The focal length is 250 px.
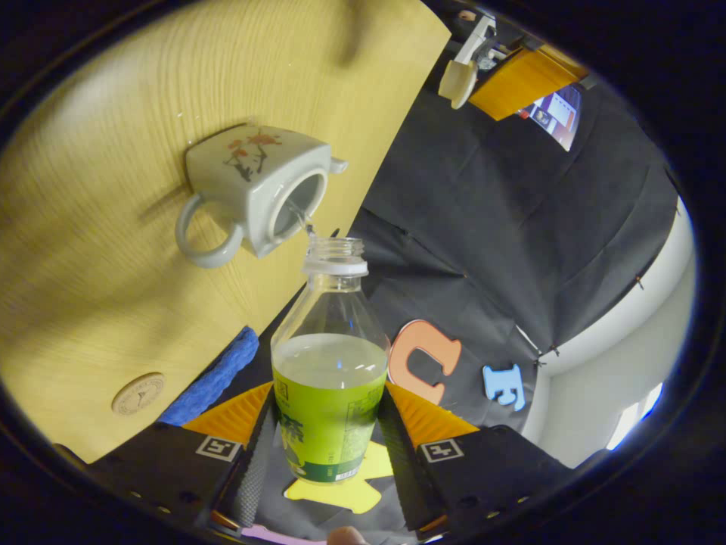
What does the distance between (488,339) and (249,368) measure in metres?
0.966

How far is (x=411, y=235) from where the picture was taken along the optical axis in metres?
1.000

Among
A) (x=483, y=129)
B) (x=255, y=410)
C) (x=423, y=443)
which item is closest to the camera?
(x=423, y=443)

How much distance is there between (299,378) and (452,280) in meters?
0.980

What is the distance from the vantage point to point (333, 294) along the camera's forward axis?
114mm

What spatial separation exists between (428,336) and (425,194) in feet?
1.892

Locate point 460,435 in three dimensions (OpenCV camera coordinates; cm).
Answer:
(4.1, 7.0, 6.8)

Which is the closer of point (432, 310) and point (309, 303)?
point (309, 303)

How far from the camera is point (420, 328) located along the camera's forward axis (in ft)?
2.593

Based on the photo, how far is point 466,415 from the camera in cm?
72.0

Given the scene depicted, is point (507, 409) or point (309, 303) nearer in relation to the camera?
point (309, 303)

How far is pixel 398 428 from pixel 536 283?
1140 mm

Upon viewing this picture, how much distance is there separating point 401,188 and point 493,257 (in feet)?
1.624

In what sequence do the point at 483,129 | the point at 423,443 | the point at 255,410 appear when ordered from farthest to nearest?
the point at 483,129, the point at 255,410, the point at 423,443

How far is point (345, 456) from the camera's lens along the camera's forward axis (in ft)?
0.331

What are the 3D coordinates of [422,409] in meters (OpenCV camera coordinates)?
(0.032, 0.075, 0.099)

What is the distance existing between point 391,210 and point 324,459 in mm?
947

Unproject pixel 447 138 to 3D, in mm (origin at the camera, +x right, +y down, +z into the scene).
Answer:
(370, -627, 819)

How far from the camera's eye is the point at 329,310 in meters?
0.111

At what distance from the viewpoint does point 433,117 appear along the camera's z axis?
78.6cm

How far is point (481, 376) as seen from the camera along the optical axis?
844mm

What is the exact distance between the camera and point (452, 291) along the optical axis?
3.134 ft

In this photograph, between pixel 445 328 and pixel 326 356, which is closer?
pixel 326 356
